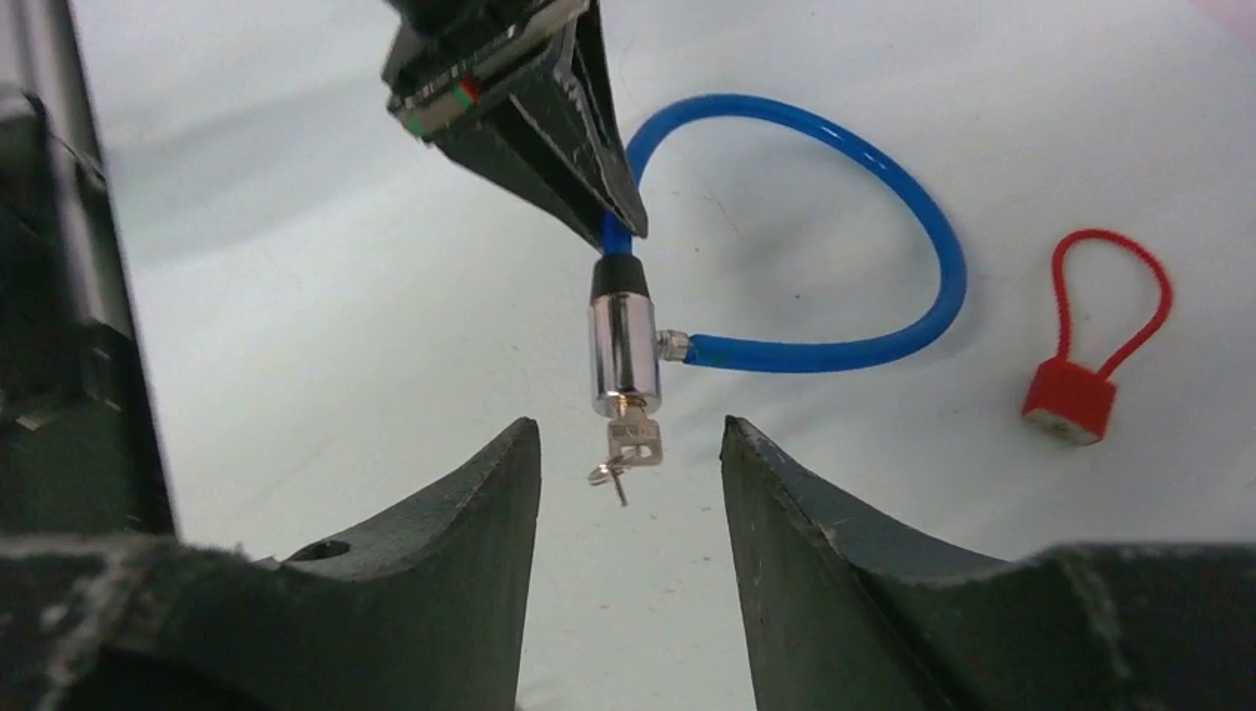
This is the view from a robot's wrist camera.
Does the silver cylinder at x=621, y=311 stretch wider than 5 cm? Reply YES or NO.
NO
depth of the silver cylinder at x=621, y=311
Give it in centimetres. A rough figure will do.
around 22 cm
